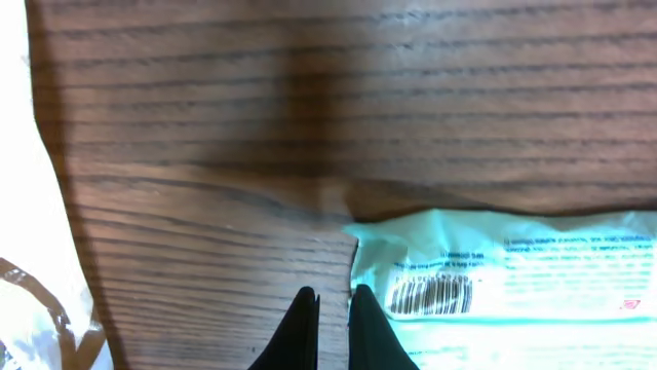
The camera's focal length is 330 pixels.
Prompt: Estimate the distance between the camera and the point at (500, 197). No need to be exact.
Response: Looks like 4 in.

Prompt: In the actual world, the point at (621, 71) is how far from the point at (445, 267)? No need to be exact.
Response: Roughly 3 in in a straight line.

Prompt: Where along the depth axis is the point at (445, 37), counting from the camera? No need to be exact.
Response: Roughly 4 in from the viewpoint.

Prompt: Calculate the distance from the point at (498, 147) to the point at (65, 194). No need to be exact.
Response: It comes to 6 in.

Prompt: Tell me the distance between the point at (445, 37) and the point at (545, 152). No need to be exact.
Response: Straight line: 2 in.

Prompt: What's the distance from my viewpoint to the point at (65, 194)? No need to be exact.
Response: I'd estimate 4 in.

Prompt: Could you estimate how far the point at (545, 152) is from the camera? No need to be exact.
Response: Looks like 4 in.

